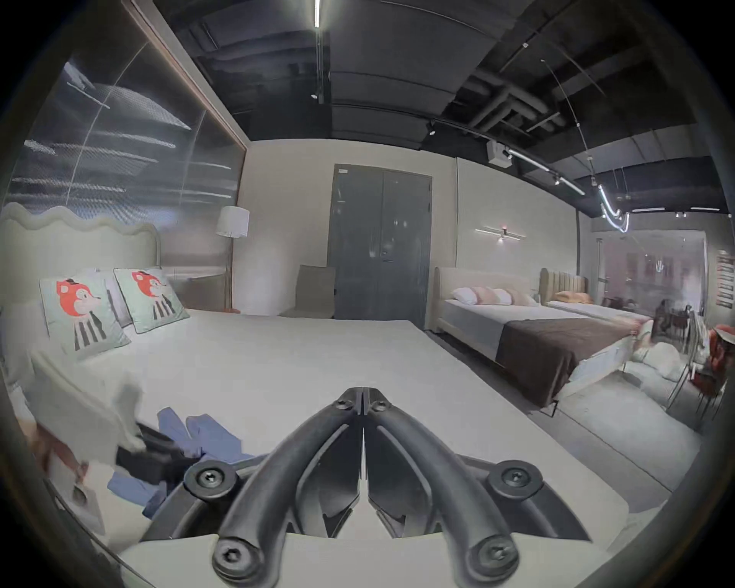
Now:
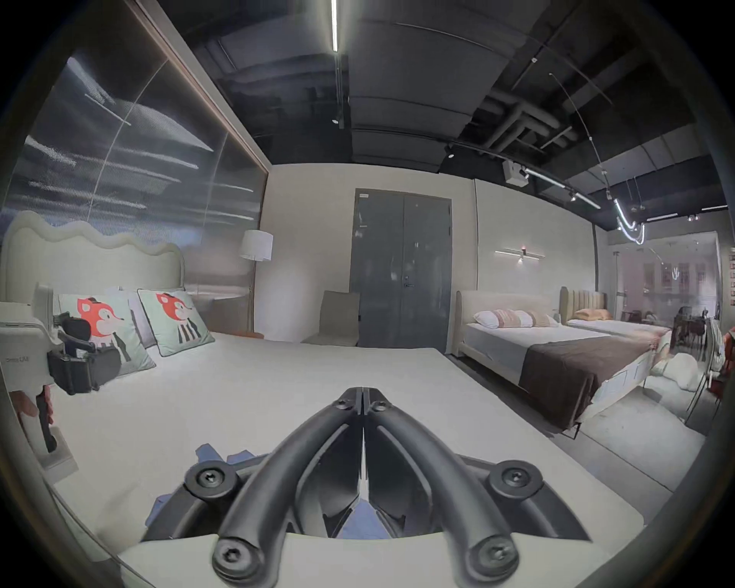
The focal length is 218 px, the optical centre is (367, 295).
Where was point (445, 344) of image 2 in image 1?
[423, 320]
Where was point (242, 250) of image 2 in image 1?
[219, 228]
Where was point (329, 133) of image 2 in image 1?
[309, 109]
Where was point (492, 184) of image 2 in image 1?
[475, 163]
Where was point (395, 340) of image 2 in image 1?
[373, 315]
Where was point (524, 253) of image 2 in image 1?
[504, 232]
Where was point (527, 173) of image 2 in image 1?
[511, 154]
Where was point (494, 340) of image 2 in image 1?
[471, 316]
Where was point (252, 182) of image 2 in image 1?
[230, 160]
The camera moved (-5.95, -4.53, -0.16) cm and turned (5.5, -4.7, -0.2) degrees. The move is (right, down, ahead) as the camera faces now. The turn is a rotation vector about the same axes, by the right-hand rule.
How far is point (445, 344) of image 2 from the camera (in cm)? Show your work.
Match in image 1: (423, 320)
Lens distortion: small
Without the rotation = (423, 320) rotated by (-5.5, 4.7, 0.2) degrees = (443, 343)
Parallax in x = 443 - 445 = -2 px, too small to triangulate
Depth: about 305.8 cm
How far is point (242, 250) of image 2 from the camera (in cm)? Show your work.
Match in image 1: (219, 228)
Lens distortion: too large to triangulate
Depth: about 209.1 cm
